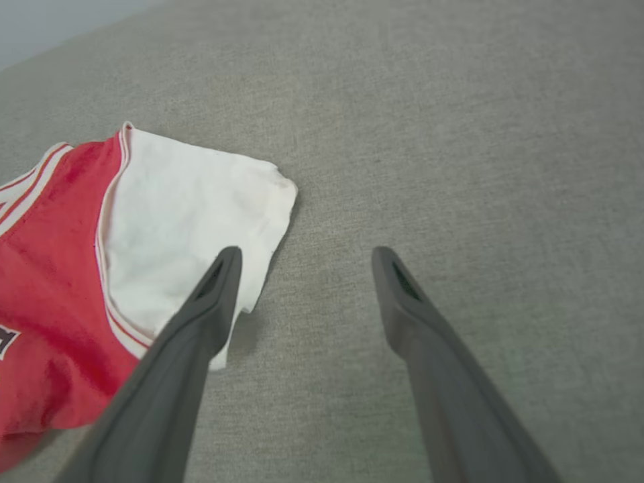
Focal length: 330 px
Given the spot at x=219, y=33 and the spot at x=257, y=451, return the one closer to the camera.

spot at x=257, y=451

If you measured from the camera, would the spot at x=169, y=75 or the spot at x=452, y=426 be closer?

spot at x=452, y=426

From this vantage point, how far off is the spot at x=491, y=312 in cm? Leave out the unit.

15.0

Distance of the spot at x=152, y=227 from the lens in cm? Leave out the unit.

18.0

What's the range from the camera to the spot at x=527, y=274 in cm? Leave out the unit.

15.3

